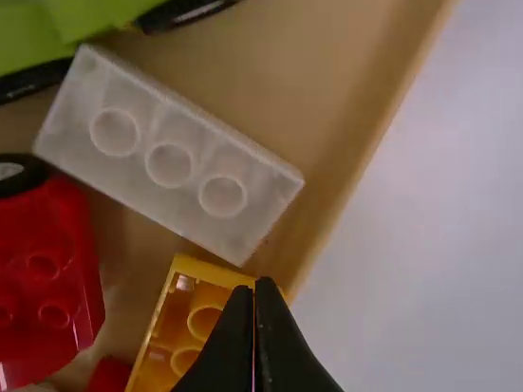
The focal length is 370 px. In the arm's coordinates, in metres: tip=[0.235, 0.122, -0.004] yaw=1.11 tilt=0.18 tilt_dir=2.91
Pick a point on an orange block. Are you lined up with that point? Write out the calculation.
Orange block: at (177, 321)
Spot straight below the gripper: (255, 250)
Offset right in the picture ~ -0.024 m
Offset up in the picture ~ -0.019 m
Picture right, in the arm's axes = (cos(yaw), sin(yaw)) = (cos(1.11), sin(1.11)) = (0.445, 0.896)
Picture up, in the arm's axes = (-sin(yaw), cos(yaw)) = (-0.896, 0.445)
Move = offset right * picture right + offset up * picture up = -0.024 * (0.445, 0.896) + (-0.019) * (-0.896, 0.445) = (0.006, -0.030) m
New position = tip + move = (0.235, 0.122) + (0.006, -0.030) = (0.241, 0.092) m
Distance to move = sqrt(0.006**2 + (-0.030)**2) = 0.031 m
Lined up (within 0.02 m)? 0.031 >= 0.02, so no
